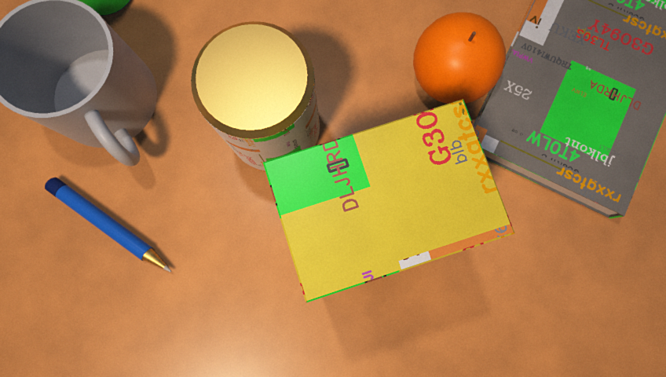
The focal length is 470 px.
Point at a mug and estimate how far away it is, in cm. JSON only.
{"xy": [68, 68], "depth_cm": 39.1}
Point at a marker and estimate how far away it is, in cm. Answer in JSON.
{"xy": [104, 222], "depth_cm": 36.2}
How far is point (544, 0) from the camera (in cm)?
38.3
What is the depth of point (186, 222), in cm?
37.5
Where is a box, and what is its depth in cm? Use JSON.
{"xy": [386, 199], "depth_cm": 21.6}
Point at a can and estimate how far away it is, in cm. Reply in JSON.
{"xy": [257, 91], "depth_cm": 27.6}
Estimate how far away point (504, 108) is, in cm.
36.8
